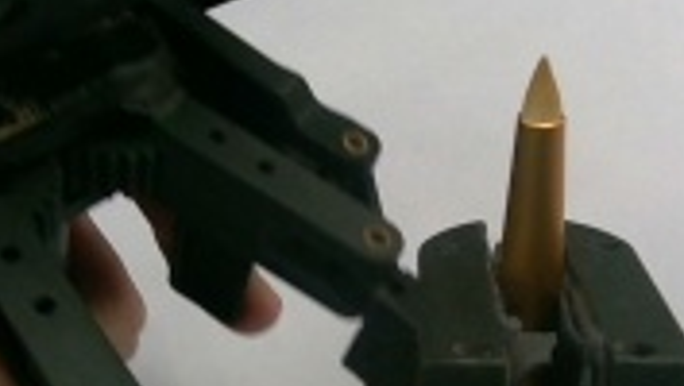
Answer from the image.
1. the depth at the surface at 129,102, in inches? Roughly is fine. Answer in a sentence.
In camera coordinates, the surface at 129,102 has a depth of 6 in.
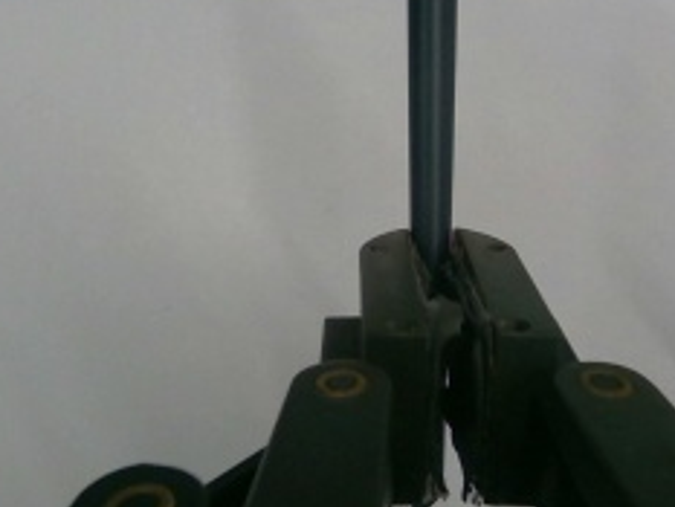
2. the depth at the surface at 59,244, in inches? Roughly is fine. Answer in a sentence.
In camera coordinates, the surface at 59,244 has a depth of 8 in.
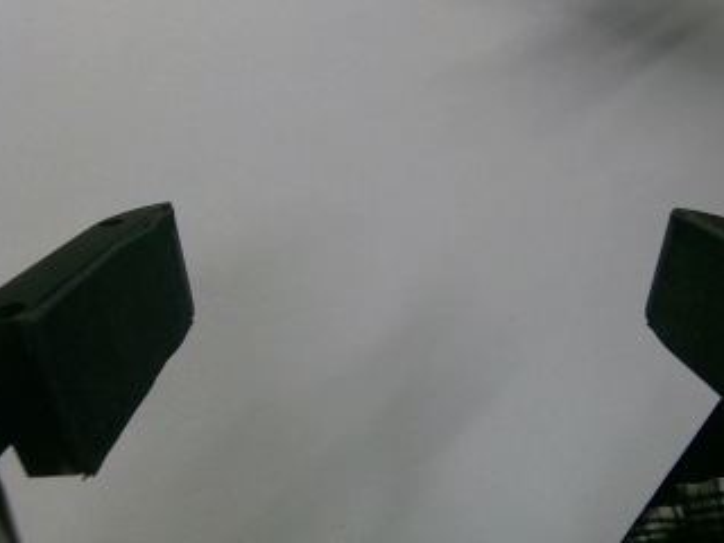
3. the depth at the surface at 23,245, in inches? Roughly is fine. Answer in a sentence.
In camera coordinates, the surface at 23,245 has a depth of 8 in.
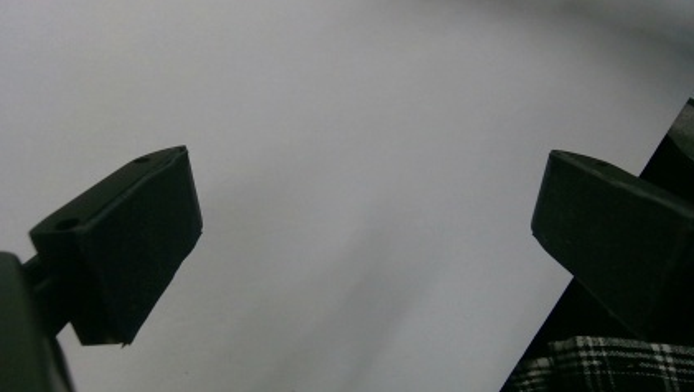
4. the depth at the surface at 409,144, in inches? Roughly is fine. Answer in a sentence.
In camera coordinates, the surface at 409,144 has a depth of 9 in.
